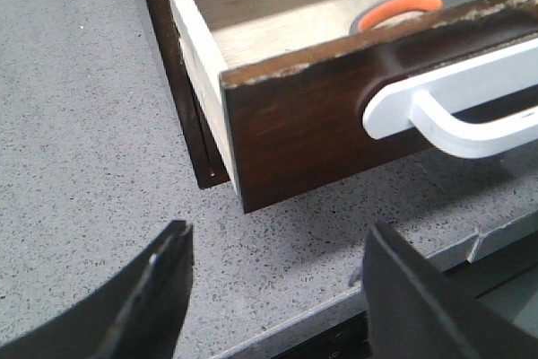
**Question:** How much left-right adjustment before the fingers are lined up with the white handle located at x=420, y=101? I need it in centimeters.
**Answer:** right 6.2

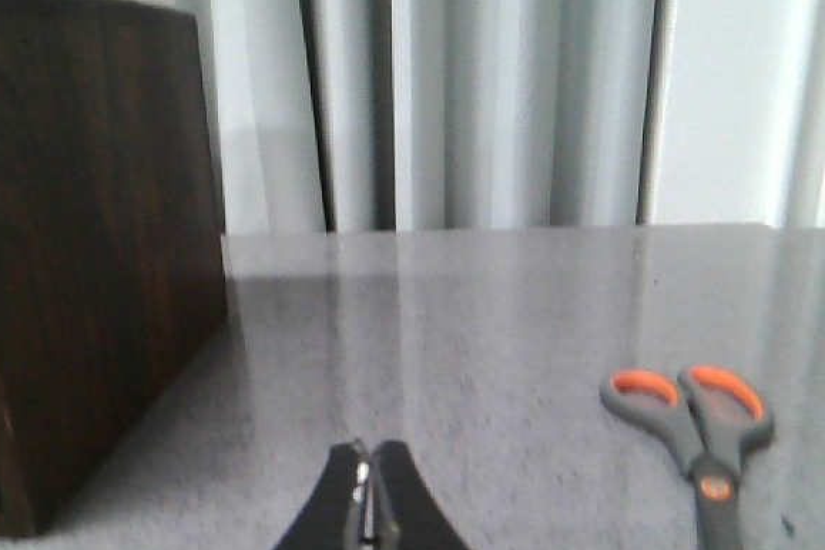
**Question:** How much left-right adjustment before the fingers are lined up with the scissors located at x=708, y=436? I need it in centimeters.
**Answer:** right 15.1

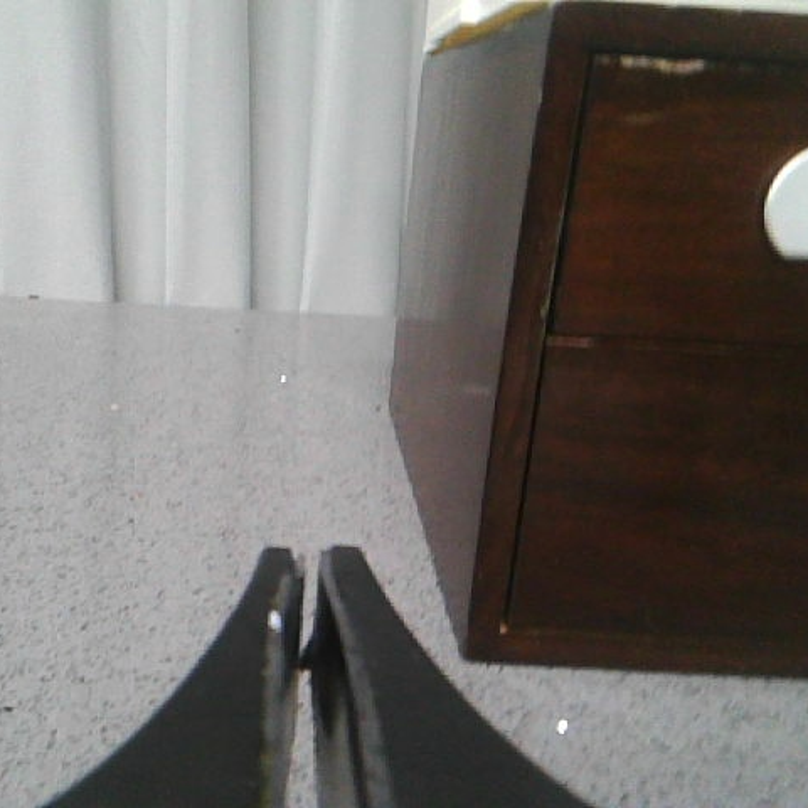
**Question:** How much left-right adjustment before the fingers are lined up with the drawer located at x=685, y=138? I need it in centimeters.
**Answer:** right 10.9

